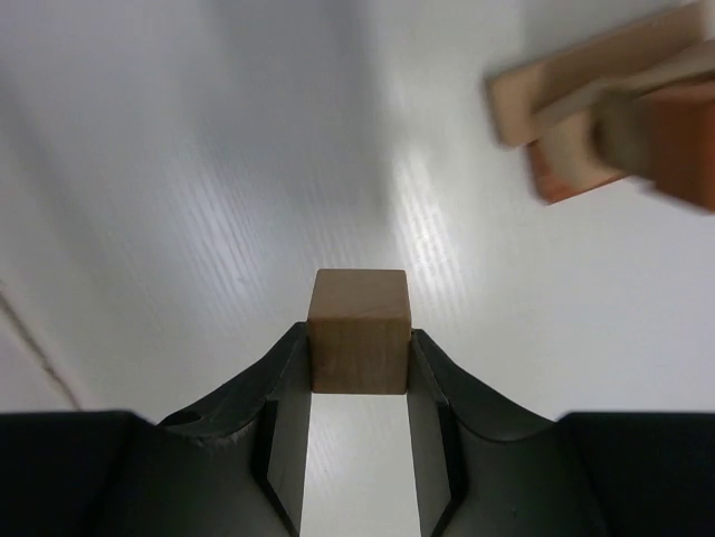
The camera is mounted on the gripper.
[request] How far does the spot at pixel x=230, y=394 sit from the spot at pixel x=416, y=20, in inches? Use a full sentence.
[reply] In the real scene, the spot at pixel x=416, y=20 and the spot at pixel x=230, y=394 are separated by 6.2 inches, point to point.
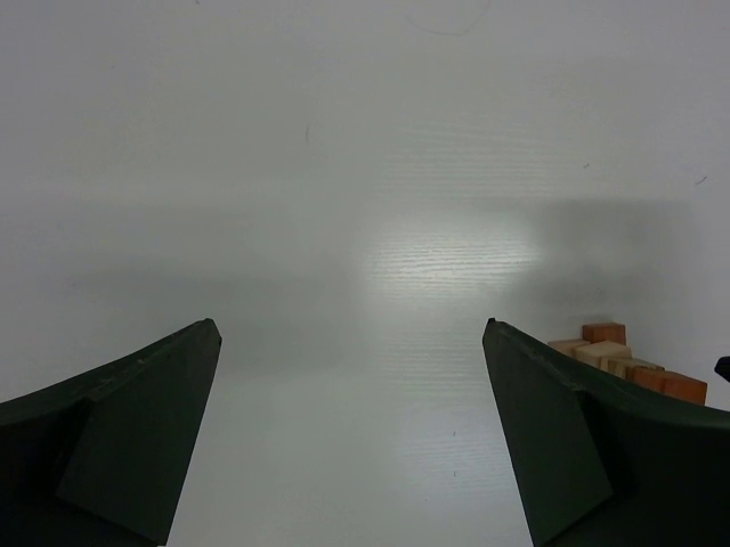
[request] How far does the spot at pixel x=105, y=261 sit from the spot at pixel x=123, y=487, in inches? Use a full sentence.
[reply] In the real scene, the spot at pixel x=123, y=487 and the spot at pixel x=105, y=261 are separated by 11.7 inches, point to point.
